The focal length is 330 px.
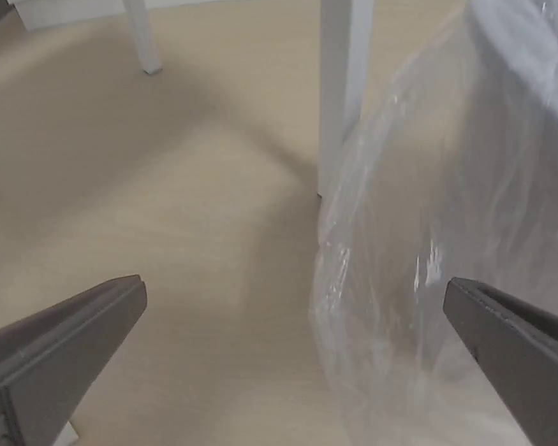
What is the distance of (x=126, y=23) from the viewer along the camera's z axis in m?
0.586

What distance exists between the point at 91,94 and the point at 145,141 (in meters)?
0.174

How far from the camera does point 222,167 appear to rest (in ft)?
1.200

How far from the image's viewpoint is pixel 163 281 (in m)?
0.303

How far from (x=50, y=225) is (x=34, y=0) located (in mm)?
640

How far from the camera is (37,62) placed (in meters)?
0.535

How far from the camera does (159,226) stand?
33.1 centimetres

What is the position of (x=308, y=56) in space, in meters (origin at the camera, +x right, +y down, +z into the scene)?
(0.047, -0.261, 0.474)

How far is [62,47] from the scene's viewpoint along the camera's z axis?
1.827ft

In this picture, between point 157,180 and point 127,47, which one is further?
point 127,47

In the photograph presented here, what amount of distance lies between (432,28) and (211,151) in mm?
473

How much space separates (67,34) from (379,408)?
85.0cm

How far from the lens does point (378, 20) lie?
53.4 centimetres

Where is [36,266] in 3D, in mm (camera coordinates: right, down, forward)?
(-252, 60, 313)

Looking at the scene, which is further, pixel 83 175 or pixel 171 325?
pixel 83 175

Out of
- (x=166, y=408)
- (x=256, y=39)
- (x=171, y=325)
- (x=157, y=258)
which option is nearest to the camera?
(x=166, y=408)

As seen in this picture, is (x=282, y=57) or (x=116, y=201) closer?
(x=116, y=201)

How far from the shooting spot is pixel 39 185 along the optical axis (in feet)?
1.212

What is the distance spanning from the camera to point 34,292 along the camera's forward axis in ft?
0.981

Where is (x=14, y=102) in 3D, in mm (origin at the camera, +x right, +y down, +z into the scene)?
(-477, -179, 468)

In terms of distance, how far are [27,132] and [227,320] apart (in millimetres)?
424

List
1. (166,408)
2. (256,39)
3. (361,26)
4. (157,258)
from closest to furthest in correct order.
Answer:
(361,26) → (166,408) → (157,258) → (256,39)

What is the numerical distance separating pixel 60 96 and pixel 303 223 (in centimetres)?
46.2
